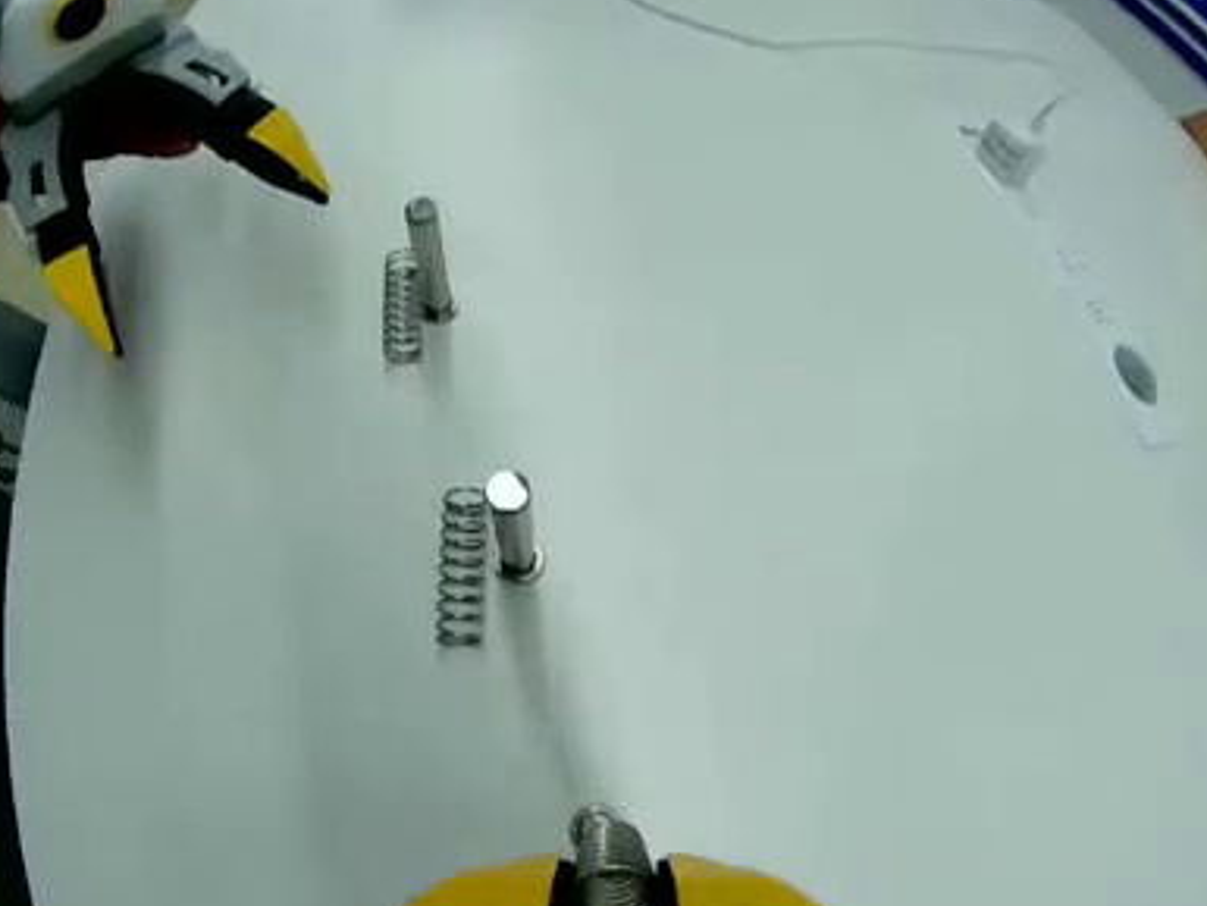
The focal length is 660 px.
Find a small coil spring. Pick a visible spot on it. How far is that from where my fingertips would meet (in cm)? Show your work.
Where the fingertips would meet: at (636, 850), depth ~ 12.5 cm
Small coil spring: at (462, 528), depth ~ 22.2 cm
Forward = object depth - fingertip depth = 22.2 - 12.5 = 9.7 cm
Right of the fingertips ~ -5.7 cm
Down from the fingertips ~ -6.9 cm
Total distance = sqrt(forward**2 + right**2 + down**2) = sqrt(9.7**2 + (-5.7)**2 + (-6.9)**2) = 13.2 cm
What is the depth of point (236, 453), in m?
0.225
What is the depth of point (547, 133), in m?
0.300
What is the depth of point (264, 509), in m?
0.218
